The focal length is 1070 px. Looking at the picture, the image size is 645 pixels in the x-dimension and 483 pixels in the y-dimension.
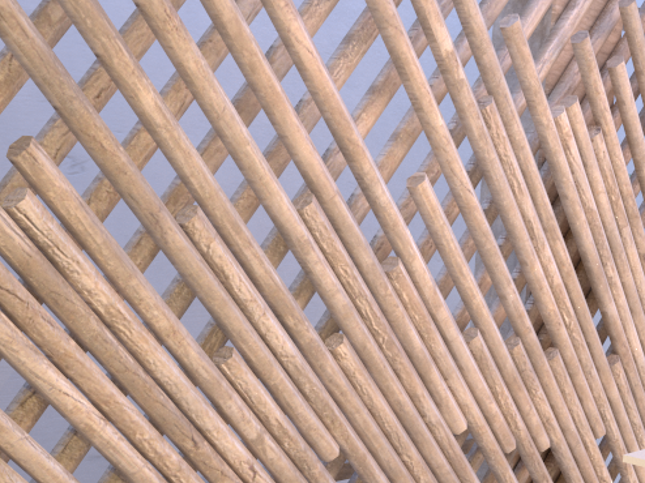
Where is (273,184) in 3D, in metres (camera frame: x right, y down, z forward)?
(-0.06, -0.06, 1.52)

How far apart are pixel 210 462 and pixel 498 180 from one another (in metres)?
0.73

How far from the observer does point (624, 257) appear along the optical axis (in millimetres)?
2223

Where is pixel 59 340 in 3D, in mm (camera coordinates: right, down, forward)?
(-291, 109, 1282)

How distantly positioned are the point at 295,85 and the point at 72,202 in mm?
2378

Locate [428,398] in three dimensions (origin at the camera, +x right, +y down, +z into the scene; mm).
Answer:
(167, 237, 1789)

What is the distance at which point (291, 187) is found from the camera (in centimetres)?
364

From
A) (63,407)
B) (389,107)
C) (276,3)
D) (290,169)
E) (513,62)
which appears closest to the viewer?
(63,407)

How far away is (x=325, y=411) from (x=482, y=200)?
751 millimetres

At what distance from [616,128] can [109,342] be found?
1.29m

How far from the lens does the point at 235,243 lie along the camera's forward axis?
1481mm

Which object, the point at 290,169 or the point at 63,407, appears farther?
the point at 290,169

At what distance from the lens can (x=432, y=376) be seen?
5.88 ft

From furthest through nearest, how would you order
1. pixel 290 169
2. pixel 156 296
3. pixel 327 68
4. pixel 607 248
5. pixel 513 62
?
pixel 290 169 → pixel 607 248 → pixel 513 62 → pixel 327 68 → pixel 156 296

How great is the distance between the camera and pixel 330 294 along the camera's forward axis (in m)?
1.61

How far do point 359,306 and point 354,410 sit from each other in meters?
0.15

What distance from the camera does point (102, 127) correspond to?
1332mm

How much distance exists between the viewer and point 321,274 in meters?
1.59

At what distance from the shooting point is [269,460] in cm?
153

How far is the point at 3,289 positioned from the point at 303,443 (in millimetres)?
504

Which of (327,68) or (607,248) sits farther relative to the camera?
(607,248)

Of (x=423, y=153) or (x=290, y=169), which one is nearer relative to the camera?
(x=290, y=169)

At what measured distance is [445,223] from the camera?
179 cm
